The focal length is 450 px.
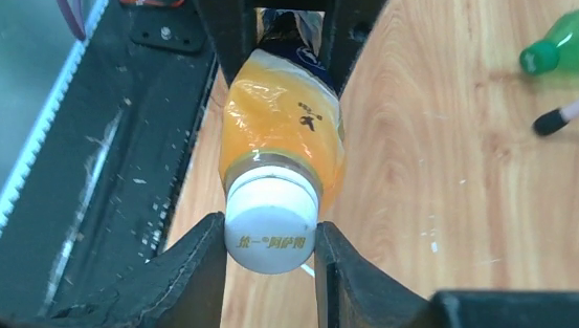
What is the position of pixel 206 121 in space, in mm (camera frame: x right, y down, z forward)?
(-74, -38, 403)

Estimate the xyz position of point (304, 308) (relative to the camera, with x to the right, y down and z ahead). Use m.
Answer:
(0.011, 0.107, 0.331)

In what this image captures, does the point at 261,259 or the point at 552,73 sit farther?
the point at 552,73

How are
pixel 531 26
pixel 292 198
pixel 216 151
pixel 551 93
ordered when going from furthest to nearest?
pixel 531 26 > pixel 551 93 > pixel 216 151 > pixel 292 198

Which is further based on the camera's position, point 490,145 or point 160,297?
point 490,145

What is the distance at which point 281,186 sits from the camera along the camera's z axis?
0.14 metres

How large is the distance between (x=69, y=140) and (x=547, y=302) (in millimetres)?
400

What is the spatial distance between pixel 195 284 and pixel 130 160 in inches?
11.67

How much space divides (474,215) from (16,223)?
1.210 ft

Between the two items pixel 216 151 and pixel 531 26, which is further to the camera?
pixel 531 26

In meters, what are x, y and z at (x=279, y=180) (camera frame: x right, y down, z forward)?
(-0.003, 0.005, 0.139)

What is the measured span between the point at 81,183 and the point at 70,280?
0.254 ft

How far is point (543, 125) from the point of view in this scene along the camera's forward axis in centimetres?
41.9

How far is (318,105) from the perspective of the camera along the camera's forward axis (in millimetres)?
162

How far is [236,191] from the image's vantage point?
14.1cm

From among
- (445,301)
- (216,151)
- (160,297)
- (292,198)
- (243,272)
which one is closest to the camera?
(445,301)

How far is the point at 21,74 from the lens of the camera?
40.5cm

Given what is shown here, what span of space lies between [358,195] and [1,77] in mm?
335

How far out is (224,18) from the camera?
16.8cm

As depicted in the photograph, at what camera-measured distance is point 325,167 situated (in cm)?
15.6

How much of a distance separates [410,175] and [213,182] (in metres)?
0.17

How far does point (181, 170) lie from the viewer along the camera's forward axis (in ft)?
1.24

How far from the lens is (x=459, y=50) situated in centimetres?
47.2
